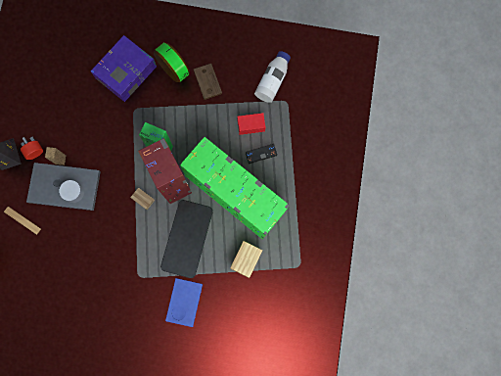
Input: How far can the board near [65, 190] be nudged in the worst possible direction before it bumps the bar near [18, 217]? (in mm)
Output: 30 millimeters
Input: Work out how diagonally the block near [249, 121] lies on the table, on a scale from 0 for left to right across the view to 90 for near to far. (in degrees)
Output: 8 deg
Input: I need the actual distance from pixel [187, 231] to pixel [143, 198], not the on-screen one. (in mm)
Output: 117 millimeters
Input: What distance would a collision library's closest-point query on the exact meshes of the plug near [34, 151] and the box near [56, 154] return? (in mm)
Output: 27 millimeters
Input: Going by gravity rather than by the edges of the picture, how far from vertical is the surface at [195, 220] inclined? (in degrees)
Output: 90 deg
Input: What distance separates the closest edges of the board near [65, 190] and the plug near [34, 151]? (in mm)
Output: 12 millimeters
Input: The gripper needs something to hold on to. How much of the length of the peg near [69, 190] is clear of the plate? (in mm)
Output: 29 millimeters
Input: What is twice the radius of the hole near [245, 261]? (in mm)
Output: 21 millimeters
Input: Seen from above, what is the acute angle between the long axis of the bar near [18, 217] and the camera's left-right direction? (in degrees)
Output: 33 deg
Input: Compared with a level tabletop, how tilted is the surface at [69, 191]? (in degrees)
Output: 0 deg
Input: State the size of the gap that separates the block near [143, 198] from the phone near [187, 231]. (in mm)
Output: 52 millimeters
